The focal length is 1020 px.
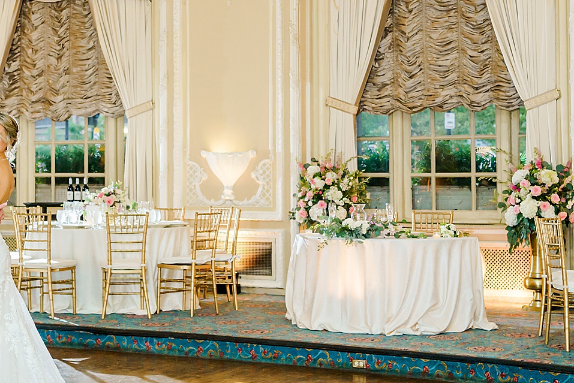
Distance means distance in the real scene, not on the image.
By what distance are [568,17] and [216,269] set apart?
162 inches

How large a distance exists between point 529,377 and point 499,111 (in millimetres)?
4391

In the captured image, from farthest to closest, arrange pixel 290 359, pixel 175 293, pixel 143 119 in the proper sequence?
pixel 143 119, pixel 175 293, pixel 290 359

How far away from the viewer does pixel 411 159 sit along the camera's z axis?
10880 millimetres

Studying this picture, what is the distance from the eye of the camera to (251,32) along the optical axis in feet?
34.5

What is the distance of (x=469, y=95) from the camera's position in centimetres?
1043

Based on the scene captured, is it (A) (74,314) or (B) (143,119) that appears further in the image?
(B) (143,119)

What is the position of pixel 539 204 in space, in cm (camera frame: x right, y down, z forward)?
(216, 10, 916)

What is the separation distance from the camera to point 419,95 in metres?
10.6

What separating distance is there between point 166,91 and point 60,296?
9.02 ft

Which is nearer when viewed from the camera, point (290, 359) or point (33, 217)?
point (290, 359)

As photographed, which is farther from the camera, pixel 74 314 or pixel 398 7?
pixel 398 7

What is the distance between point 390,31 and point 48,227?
13.9 ft

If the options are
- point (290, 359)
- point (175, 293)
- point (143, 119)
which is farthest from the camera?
point (143, 119)

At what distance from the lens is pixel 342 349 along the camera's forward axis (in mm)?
7311

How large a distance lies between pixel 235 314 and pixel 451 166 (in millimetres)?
3084

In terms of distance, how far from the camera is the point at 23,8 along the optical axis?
11408 mm

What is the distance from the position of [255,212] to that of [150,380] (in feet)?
13.1

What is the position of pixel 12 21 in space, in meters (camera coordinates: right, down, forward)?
(-3.12, -1.94, 11.30)

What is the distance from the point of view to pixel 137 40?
1109 centimetres

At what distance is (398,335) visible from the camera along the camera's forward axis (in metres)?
7.87

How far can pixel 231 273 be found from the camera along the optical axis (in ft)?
31.4

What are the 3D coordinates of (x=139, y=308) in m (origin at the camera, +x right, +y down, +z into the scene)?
(-1.30, 1.04, 8.96)
